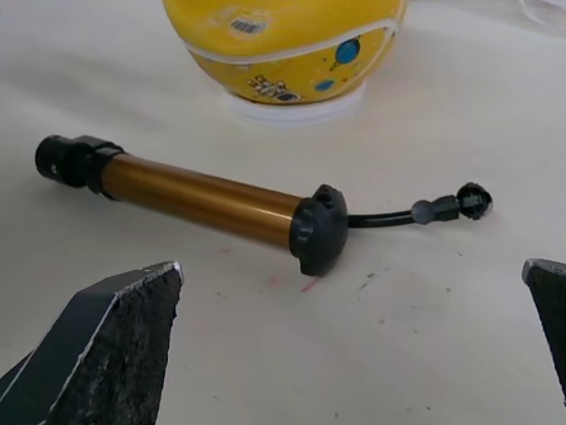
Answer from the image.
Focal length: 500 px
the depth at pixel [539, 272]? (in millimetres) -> about 96 mm
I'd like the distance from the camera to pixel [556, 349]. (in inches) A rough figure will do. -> about 4 in
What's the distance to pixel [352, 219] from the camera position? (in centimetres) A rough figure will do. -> about 27 cm
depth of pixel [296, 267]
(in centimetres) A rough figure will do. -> about 26 cm
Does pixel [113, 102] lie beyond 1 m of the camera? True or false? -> false
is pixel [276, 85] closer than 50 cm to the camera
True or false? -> true
